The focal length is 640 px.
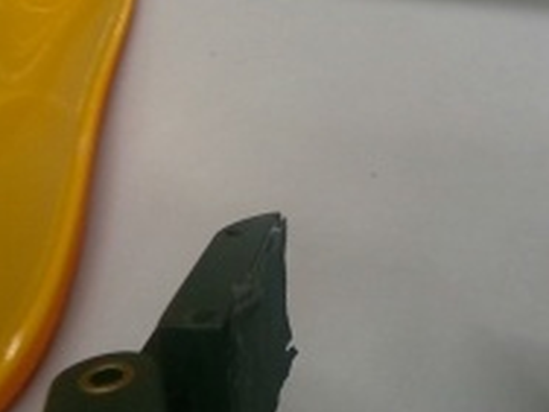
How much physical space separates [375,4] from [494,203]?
0.275 ft

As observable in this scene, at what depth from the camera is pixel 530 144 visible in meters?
0.147

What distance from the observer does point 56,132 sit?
0.188 metres

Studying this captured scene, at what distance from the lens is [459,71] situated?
16.8 cm

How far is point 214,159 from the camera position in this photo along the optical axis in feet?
0.560

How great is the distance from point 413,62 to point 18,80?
11.7cm

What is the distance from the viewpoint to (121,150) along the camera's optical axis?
0.182 meters

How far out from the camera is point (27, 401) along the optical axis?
0.142 metres

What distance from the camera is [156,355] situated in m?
0.071

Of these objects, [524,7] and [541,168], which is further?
[524,7]

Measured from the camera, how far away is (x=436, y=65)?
0.171 m

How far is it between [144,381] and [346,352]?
0.068 meters

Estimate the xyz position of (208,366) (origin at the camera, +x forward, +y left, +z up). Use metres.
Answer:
(0.070, 0.007, -0.017)

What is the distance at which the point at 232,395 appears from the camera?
0.231ft

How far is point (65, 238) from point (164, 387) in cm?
10.0

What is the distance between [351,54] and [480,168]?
5.6 centimetres

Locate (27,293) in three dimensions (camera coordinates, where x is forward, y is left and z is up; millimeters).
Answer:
(158, 56, -21)

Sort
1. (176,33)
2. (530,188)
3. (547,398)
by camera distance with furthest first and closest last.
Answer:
(176,33)
(530,188)
(547,398)

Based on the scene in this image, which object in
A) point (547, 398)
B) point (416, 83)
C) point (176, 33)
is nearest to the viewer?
point (547, 398)

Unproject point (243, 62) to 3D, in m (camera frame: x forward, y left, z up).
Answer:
(0.191, 0.008, 0.042)

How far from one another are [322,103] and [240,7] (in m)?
0.055

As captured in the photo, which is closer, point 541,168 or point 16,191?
point 541,168

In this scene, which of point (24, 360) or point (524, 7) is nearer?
point (24, 360)
